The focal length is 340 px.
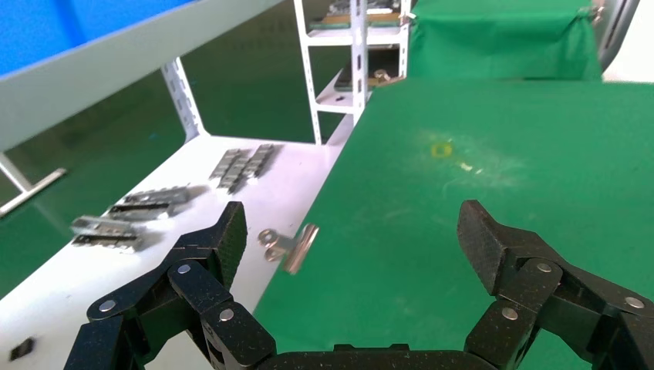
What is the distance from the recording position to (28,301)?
0.511 metres

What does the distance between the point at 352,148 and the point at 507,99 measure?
0.331 meters

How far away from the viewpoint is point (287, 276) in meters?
0.378

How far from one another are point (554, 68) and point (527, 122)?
2.602ft

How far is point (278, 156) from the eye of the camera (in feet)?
2.549

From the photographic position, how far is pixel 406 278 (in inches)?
14.31

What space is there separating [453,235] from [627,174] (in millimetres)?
272

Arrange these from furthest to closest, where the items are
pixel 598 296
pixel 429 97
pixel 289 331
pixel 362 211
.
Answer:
pixel 429 97 > pixel 362 211 > pixel 289 331 > pixel 598 296

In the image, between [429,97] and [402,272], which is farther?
[429,97]

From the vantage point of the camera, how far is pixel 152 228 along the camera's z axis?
1.972 feet

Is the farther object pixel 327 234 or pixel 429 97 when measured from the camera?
pixel 429 97

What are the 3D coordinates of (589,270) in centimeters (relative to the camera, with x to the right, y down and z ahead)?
(27.5, 8.5, 35.0)

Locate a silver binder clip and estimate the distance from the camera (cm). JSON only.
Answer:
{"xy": [289, 245], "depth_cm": 41.0}

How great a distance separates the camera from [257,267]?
0.524 metres

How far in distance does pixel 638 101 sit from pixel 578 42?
0.637m

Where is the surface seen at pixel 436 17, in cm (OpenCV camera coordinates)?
(38.1, -60.2, 116.6)

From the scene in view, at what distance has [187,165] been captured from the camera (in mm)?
768

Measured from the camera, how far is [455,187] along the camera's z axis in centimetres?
46.9
